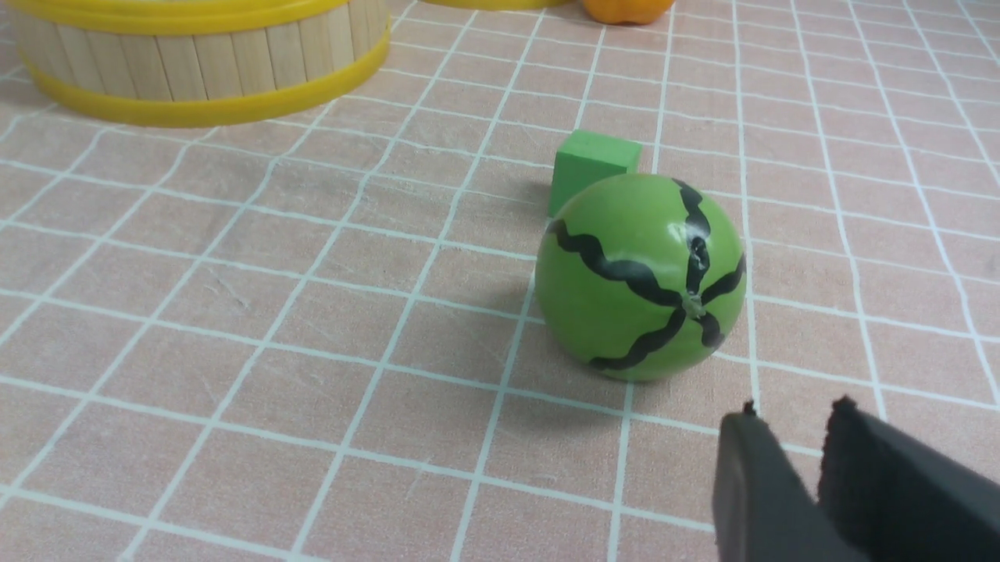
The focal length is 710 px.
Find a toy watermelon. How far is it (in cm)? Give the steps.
Location: (641, 268)
Edge pixels: (550, 224), (731, 328)
Size in the image = √((731 - 550)² + (328 - 224)²) = 209 px
Actual size ≈ 7.3 cm
Distance from the camera = focal length · actual size / size in the image = 710 · 7.3 / 209 = 24.8 cm
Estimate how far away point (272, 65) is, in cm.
40.1
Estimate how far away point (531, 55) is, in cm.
48.7
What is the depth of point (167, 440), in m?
0.254
